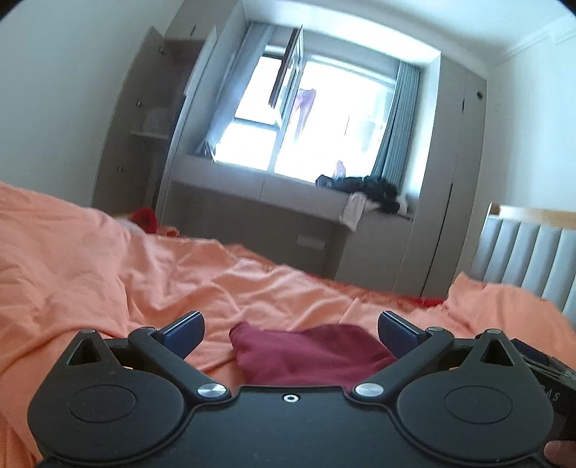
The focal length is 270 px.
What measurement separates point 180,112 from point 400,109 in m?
1.941

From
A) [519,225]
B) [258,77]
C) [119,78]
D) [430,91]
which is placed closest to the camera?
[519,225]

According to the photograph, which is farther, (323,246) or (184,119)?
(323,246)

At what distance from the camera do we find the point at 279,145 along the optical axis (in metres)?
2.421

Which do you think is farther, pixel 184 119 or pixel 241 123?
pixel 241 123

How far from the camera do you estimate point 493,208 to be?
4.553 ft

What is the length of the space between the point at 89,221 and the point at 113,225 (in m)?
0.102

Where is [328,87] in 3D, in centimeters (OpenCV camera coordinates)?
(40.0, -172.6, 250.1)

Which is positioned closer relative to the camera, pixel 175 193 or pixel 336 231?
pixel 175 193

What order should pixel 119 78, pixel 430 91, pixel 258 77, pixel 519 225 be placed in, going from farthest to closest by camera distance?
pixel 258 77 → pixel 430 91 → pixel 119 78 → pixel 519 225

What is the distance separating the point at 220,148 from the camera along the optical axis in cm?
240.7

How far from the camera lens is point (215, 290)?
1.917ft

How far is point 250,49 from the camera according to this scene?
201.0 centimetres

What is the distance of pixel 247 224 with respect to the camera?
239.7cm

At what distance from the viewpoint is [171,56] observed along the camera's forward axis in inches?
70.18

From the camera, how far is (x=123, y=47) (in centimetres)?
121.4

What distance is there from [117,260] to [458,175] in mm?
2290

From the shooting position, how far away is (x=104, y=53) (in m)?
1.083

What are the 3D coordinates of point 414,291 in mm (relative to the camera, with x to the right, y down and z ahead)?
(996, 338, 2005)

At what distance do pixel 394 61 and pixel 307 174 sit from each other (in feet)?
5.120

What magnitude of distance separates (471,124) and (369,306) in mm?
2056

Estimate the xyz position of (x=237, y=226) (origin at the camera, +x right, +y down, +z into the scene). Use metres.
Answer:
(-0.488, -0.206, 2.393)

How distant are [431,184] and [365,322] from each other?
1663mm
